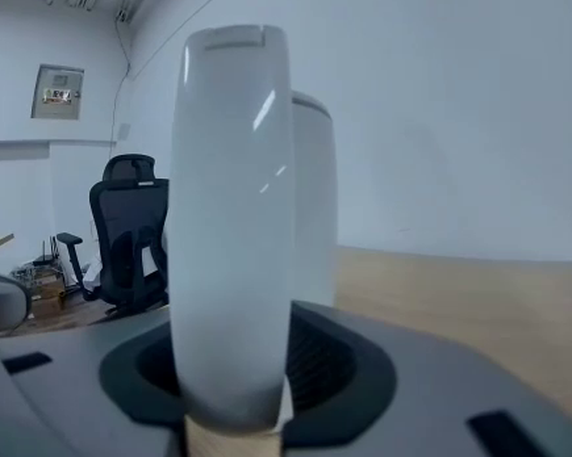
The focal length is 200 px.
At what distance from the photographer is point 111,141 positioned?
4.030 feet

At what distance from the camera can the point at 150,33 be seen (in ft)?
3.024

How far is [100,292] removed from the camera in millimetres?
686

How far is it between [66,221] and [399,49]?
2.235 metres

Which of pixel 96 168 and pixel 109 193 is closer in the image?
pixel 109 193

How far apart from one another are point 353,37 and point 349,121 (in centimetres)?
27.6

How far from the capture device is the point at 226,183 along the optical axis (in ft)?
0.175

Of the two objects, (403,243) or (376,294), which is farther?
(403,243)

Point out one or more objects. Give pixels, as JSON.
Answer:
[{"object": "handle", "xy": [232, 239]}]

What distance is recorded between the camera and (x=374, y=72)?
45.8cm

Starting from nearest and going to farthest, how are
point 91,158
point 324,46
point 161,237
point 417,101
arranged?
point 417,101
point 324,46
point 161,237
point 91,158

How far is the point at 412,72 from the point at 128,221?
3.888 ft

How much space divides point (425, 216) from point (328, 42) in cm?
59.3

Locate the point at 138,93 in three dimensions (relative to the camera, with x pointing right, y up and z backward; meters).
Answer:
(-1.161, 1.089, -1.115)

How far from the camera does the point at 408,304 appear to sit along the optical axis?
309mm

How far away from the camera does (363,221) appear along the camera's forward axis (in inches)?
22.67

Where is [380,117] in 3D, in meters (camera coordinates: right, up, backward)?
(0.270, 0.295, -0.487)

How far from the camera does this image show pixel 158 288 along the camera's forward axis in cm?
94.5
